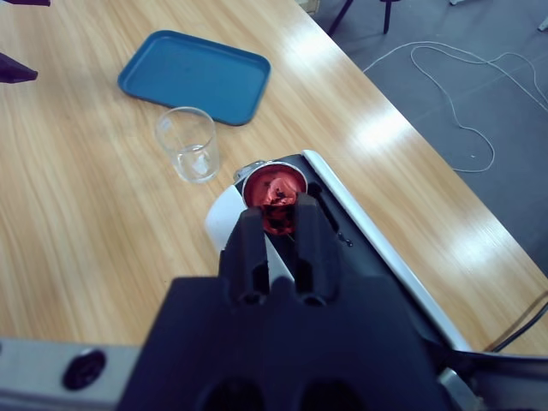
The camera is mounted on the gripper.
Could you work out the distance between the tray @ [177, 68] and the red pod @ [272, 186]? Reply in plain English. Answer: The segment joining the tray @ [177, 68] and the red pod @ [272, 186] has a length of 461mm.
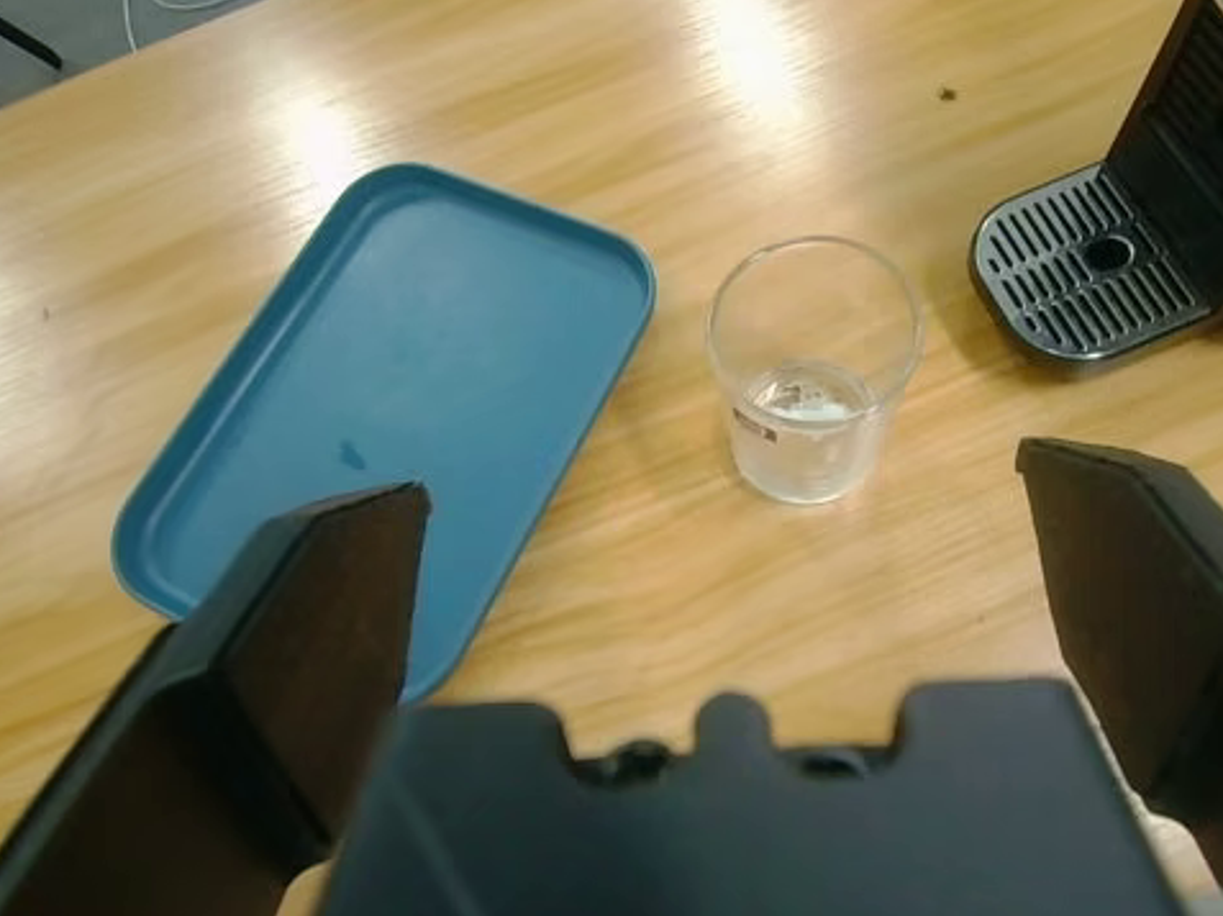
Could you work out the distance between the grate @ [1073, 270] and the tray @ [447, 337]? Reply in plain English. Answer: The segment joining the grate @ [1073, 270] and the tray @ [447, 337] has a length of 277mm.
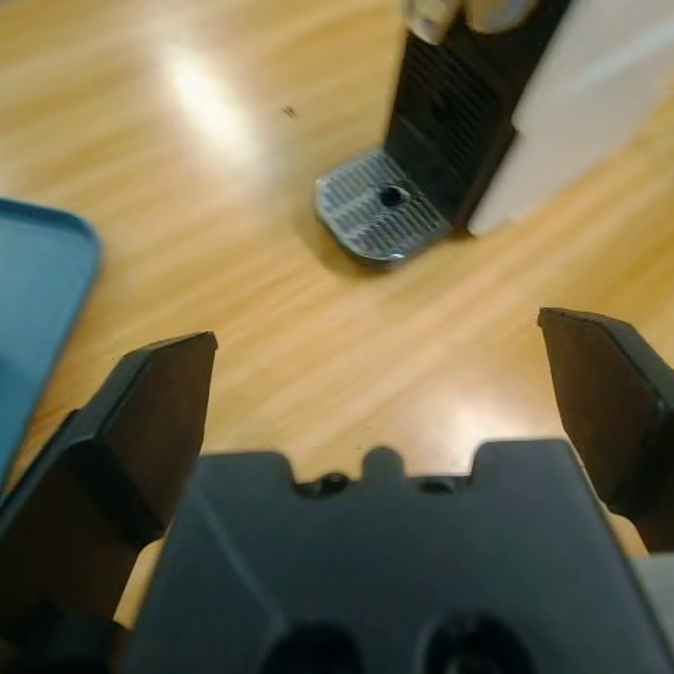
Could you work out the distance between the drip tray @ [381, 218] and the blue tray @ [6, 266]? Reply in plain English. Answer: The segment joining the drip tray @ [381, 218] and the blue tray @ [6, 266] has a length of 244mm.
